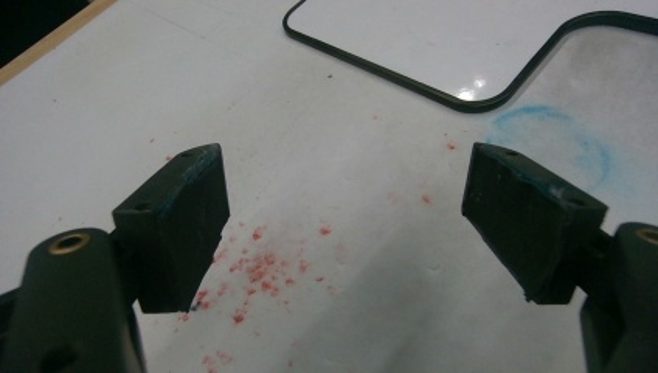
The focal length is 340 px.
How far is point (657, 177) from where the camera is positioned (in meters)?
0.124

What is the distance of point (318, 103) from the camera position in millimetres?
189

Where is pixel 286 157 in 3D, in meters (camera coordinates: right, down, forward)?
(-0.022, -0.015, 0.175)

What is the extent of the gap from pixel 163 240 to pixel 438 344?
0.316ft

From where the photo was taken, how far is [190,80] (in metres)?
0.231

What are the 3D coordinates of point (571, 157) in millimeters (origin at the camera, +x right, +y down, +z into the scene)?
(99, -12, 137)

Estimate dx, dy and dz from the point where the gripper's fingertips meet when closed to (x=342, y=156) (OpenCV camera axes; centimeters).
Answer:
(0.2, -1.0, 5.9)

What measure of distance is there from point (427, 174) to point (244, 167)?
3.69 inches

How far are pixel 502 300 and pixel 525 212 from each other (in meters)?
0.051

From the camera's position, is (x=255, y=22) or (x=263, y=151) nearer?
(x=263, y=151)

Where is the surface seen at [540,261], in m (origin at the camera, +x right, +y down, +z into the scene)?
(0.049, 0.017, 0.078)

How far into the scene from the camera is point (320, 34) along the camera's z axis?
21.5 cm

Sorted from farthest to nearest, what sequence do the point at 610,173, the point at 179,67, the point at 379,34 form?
the point at 179,67
the point at 379,34
the point at 610,173

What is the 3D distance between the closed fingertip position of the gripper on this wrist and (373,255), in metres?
0.047

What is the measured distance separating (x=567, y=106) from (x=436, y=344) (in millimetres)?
118

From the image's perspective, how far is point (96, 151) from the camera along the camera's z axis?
8.62 inches

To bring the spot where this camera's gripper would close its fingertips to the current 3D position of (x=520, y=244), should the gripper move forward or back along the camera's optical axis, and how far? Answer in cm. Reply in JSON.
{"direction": "back", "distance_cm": 2.4}

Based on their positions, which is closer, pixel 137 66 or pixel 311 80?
pixel 311 80

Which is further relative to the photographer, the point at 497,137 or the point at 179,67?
the point at 179,67

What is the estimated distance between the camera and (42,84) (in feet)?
0.928

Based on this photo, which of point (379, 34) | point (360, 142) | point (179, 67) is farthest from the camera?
point (179, 67)

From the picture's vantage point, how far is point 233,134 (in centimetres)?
19.4

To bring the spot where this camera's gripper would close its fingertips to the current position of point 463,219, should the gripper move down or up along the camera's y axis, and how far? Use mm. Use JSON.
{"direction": "down", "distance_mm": 18}

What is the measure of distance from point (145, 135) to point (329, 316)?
166mm

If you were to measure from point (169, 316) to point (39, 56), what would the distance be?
0.337m

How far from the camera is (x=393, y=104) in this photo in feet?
0.572

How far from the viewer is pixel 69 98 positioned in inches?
10.27
